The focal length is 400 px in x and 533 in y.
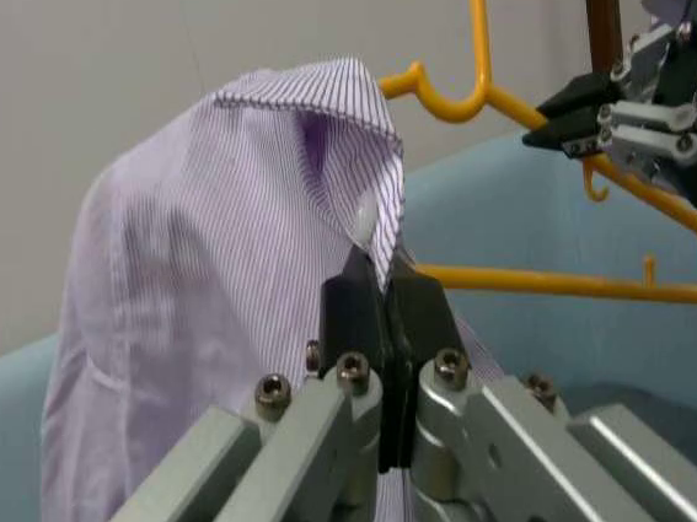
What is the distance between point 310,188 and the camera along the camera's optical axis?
0.563ft

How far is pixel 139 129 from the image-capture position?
0.666m

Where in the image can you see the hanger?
(534,280)

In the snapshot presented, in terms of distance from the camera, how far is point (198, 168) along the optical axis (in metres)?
0.183

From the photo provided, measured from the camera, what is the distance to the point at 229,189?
0.591 feet

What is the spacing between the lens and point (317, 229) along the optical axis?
0.171 meters

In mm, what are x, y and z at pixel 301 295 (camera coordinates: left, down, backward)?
(20, 11, -170)

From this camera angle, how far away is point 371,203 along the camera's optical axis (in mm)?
152

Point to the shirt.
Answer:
(202, 256)

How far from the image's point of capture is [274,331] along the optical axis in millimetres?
172

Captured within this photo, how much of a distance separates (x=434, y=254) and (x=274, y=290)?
56.0 cm

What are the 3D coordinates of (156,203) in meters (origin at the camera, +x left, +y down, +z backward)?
(0.088, -0.020, -0.179)

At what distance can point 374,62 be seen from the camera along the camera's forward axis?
0.765 metres
